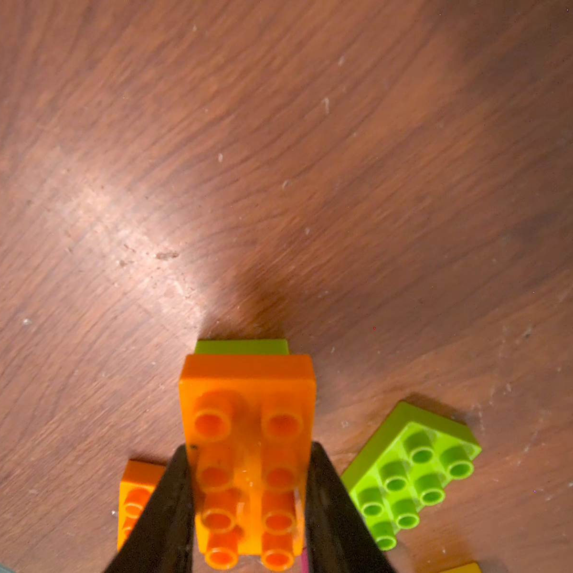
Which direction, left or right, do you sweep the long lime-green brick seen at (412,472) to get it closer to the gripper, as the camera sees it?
Left

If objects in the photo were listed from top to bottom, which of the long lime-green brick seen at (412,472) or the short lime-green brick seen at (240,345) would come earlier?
The short lime-green brick

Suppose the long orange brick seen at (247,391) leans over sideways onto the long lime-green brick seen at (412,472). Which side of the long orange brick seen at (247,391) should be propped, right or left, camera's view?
Right

